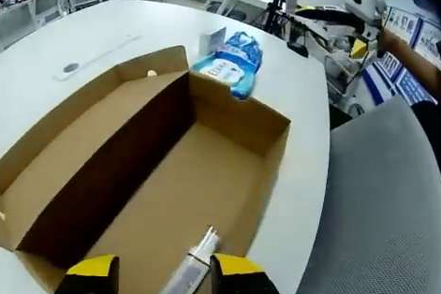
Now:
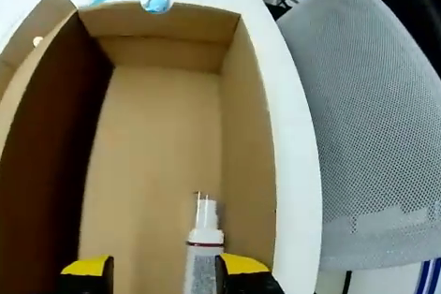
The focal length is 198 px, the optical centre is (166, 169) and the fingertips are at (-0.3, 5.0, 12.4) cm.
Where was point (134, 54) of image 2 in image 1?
[212, 118]
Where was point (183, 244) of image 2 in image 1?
[183, 258]
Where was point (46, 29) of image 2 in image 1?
[161, 70]
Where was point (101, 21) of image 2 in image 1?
[201, 87]
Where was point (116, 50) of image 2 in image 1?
[202, 108]
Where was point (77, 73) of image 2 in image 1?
[169, 114]
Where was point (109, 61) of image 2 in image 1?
[193, 114]
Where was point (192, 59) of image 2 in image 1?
[248, 139]
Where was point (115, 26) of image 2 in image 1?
[208, 94]
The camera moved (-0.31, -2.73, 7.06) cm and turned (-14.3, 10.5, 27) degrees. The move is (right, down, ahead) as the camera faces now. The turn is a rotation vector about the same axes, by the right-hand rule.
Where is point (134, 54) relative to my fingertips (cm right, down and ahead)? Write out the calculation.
Match in image 1: (212, 118)
Lens distortion: too large to triangulate
Estimated depth ≈ 18.7 cm
Right of the camera ≈ -3.5 cm
Down from the camera ≈ -12.4 cm
Offset = (right, down, depth) - fingertips = (-3.5, -12.4, 18.7) - (-0.3, 5.0, 12.4) = (-3.2, -17.4, 6.3) cm
If I closed now, would that point be between the fingertips? no
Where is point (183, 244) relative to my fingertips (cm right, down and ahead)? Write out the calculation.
Match in image 1: (183, 258)
Lens distortion: small
Corrected for the turn = (183, 258) rotated by (14.3, -10.5, -27) degrees = (172, 197)
Parallax in y = 197 - 244 = -47 px
Pixels from centre = 197 - 169 = 28 px
Depth = (focal length · move down - pixels from centre · move ahead) / parallax = (198 · (-2.73) - 28 · 7.06) / (-47) = (-540.54 - 197.68) / (-47) = -738.22 / (-47) = 15.7 cm
Right of the camera ≈ 1.4 cm
Down from the camera ≈ 6.3 cm
Offset = (right, down, depth) - fingertips = (1.4, 6.3, 15.7) - (-0.3, 5.0, 12.4) = (1.7, 1.3, 3.3) cm
If I closed now, would that point be between the fingertips? no
